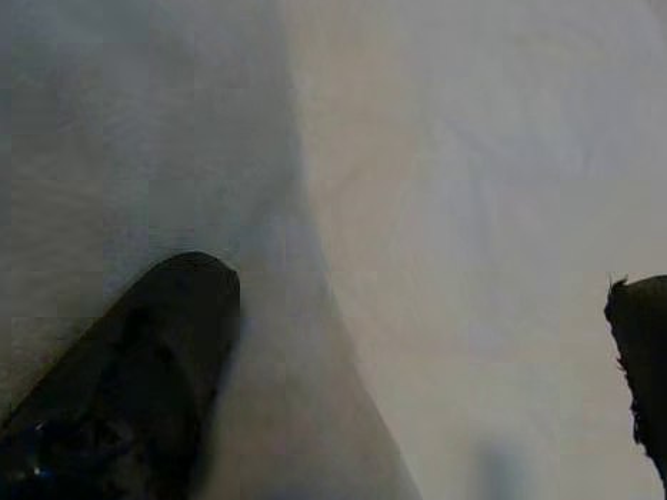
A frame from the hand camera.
Along the camera's viewing axis, point column 583, row 105 is 293 millimetres out.
Of point column 467, row 245 and point column 94, row 423, the more distant from the viewpoint is point column 467, row 245.
The range from the camera to point column 190, row 297 is 89 millimetres.
Comparing point column 130, row 383 with point column 427, row 256, the nearer to the camera is point column 130, row 383.
